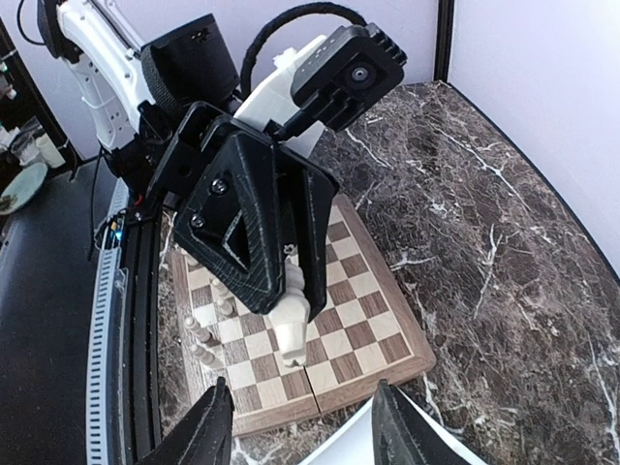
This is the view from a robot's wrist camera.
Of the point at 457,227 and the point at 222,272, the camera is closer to the point at 222,272.
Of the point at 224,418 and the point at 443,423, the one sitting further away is the point at 443,423.
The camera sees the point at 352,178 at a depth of 56.6 centimetres.
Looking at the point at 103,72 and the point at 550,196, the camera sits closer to the point at 103,72.
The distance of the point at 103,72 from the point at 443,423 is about 52.8 centimetres.
